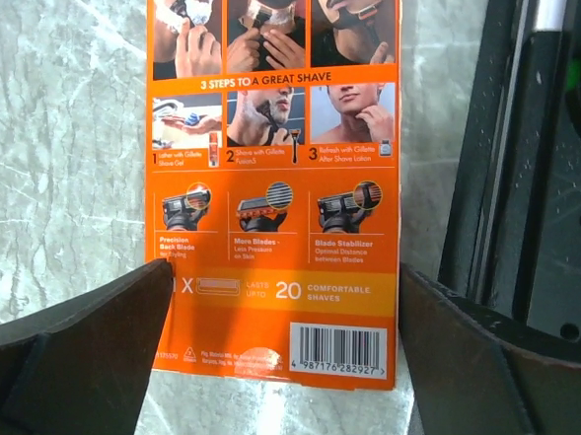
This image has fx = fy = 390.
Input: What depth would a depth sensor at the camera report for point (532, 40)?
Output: Point (532, 40) sits 145 mm from the camera.
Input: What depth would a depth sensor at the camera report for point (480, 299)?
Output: Point (480, 299) sits 149 mm from the camera.
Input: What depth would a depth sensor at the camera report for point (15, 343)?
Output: Point (15, 343) sits 69 mm from the camera.
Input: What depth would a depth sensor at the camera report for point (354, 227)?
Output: Point (354, 227) sits 135 mm from the camera.
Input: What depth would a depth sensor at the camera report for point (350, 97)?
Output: Point (350, 97) sits 136 mm from the camera.
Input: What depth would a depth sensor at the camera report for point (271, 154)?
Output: Point (271, 154) sits 141 mm from the camera.
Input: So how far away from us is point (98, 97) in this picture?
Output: Point (98, 97) sits 188 mm from the camera.
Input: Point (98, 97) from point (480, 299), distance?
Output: Measured in 3D, the distance from point (98, 97) to point (480, 299) is 195 mm.
